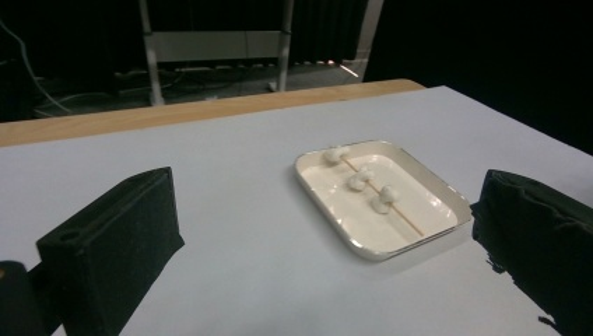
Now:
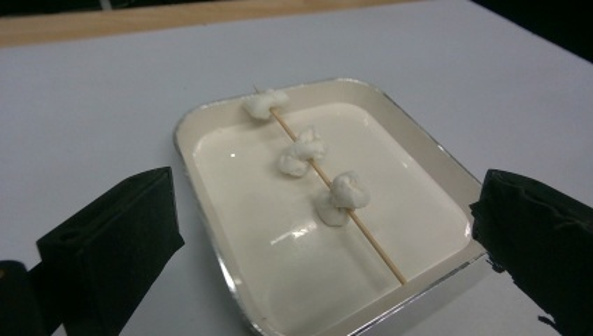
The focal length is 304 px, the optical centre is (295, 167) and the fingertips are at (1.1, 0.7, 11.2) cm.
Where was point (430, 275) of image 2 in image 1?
[436, 233]
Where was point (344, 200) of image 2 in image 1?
[389, 197]
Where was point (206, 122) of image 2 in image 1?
[306, 162]
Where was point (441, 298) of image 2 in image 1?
[442, 248]
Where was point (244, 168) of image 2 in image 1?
[329, 186]
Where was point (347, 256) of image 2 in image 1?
[391, 227]
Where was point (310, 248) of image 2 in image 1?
[372, 223]
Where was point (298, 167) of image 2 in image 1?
[360, 184]
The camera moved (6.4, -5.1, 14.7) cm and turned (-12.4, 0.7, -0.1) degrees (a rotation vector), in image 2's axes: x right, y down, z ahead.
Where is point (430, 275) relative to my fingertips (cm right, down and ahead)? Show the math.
In image 1: (436, 233)
Lens distortion: small
Corrected for the turn = (436, 233) rotated by (12.4, -0.7, 0.1) degrees = (428, 166)
Shift in y = 166 - 275 = -109 px
Pixels from centre = 166 - 167 = -1 px
Depth = (focal length × move down - pixels from centre × move ahead) / shift = (304 × (-5.1) - (-1) × 14.7) / (-109) = (-1550.4 - (-14.7)) / (-109) = -1535.7 / (-109) = 14.1 cm
Right of the camera = (x - centre x) × depth / focal length = (430 - 295) × 14.1 / 304 = 6.3 cm
Down from the camera = (y - centre y) × depth / focal length = (275 - 167) × 14.1 / 304 = 5.0 cm
From the fingertips = (right, down, depth) - fingertips = (6.3, 5.0, 14.1) - (1.1, 0.7, 11.2) = (5.2, 4.3, 2.9) cm
Is that point where the fingertips would close? no
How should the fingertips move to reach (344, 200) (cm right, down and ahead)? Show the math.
In image 1: (389, 197)
Lens distortion: small
Corrected for the turn = (389, 197) rotated by (12.4, -0.7, 0.1) degrees = (385, 131)
Shift in y = 131 - 200 = -69 px
Pixels from centre = 131 - 167 = -36 px
Depth = (focal length × move down - pixels from centre × move ahead) / shift = (304 × (-5.1) - (-36) × 14.7) / (-69) = (-1550.4 - (-529.2)) / (-69) = -1021.2 / (-69) = 14.8 cm
Right of the camera = (x - centre x) × depth / focal length = (344 - 295) × 14.8 / 304 = 2.4 cm
Down from the camera = (y - centre y) × depth / focal length = (200 - 167) × 14.8 / 304 = 1.6 cm
From the fingertips = (right, down, depth) - fingertips = (2.4, 1.6, 14.8) - (1.1, 0.7, 11.2) = (1.3, 0.9, 3.6) cm
Is that point where the fingertips would close? no
